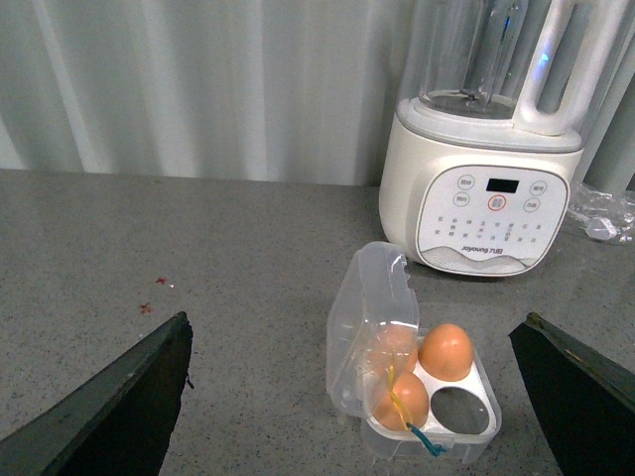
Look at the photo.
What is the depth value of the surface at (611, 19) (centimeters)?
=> 34.7 centimeters.
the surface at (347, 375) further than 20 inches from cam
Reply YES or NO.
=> NO.
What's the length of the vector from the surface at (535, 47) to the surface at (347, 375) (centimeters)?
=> 37.4 centimeters.
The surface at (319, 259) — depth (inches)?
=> 19.9 inches.
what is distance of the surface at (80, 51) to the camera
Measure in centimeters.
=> 59.0 centimeters.
